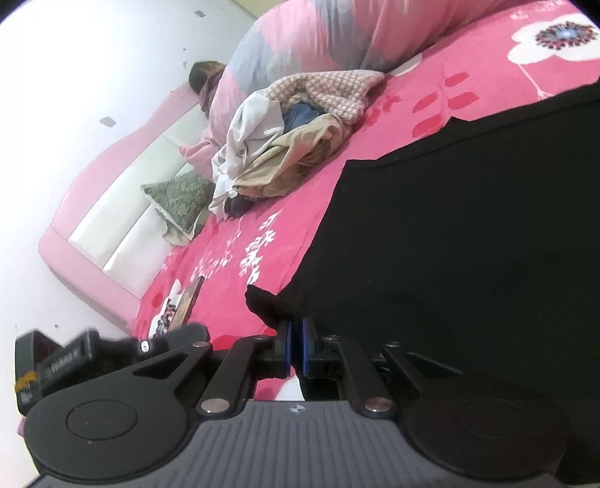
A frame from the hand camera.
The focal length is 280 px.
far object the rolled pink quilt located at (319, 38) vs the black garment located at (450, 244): rolled pink quilt
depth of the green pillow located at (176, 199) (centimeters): 90.2
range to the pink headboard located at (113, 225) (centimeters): 91.3
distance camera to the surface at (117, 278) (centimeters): 89.7
